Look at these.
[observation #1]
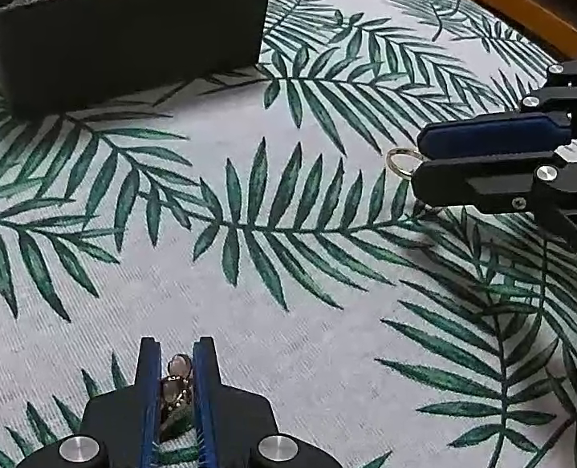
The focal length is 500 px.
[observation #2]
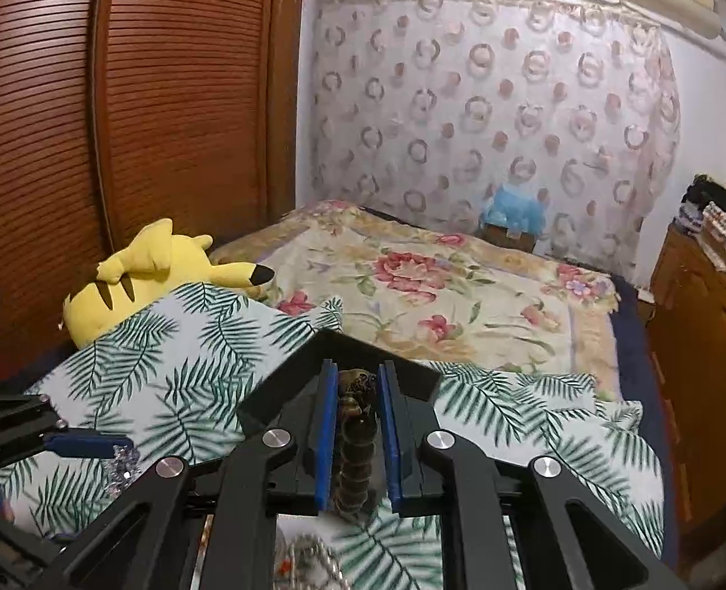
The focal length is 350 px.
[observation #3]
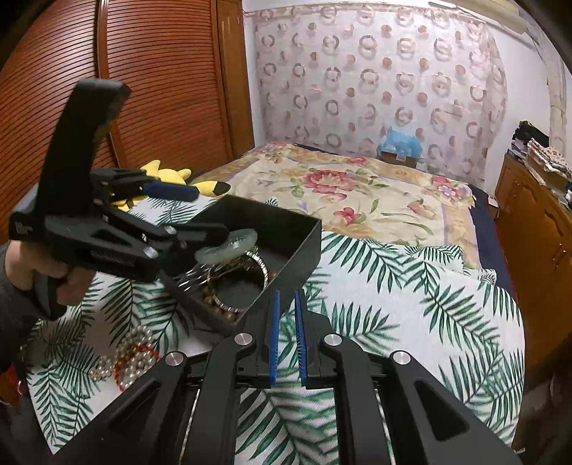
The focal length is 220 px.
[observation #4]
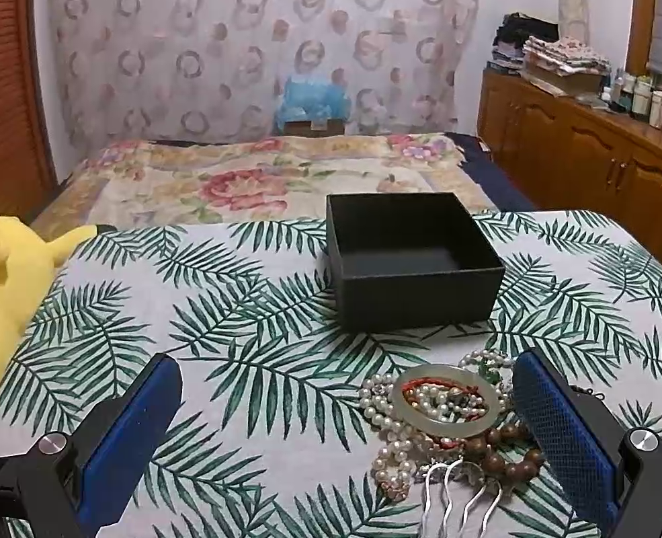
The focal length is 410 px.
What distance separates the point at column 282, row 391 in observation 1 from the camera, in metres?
0.140 meters
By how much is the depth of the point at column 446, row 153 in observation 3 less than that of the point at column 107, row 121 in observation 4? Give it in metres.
0.501 meters
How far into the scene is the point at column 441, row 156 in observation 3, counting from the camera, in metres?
1.462 meters
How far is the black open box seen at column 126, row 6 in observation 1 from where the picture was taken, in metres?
0.177 meters
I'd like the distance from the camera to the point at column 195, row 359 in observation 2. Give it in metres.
0.366 meters
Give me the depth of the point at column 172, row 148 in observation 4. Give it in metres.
1.405 meters
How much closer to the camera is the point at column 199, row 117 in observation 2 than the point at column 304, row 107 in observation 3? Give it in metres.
0.902 meters
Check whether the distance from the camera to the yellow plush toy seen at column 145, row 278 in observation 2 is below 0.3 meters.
no
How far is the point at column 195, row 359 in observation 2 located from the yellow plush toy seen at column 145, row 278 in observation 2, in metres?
0.437 meters
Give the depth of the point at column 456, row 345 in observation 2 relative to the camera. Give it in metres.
0.846 meters
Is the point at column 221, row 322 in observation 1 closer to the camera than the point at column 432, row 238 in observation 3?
yes
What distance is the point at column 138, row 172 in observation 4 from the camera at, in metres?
1.235 meters
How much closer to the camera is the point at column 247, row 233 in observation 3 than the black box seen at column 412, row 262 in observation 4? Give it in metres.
0.171 meters
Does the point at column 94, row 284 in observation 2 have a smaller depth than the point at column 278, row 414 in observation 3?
no
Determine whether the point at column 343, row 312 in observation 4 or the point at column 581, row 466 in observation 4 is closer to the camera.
the point at column 581, row 466 in observation 4
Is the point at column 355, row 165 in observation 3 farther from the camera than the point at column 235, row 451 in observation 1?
yes
